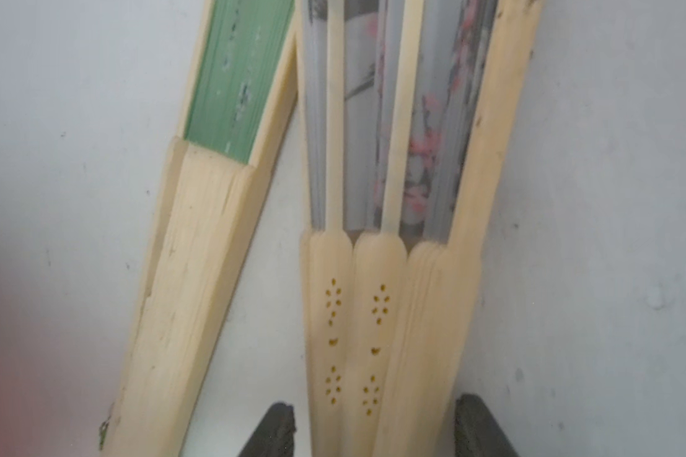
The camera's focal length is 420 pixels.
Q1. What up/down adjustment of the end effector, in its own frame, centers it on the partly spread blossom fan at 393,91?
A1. 0.064 m up

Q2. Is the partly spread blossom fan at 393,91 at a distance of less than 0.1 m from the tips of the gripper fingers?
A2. Yes

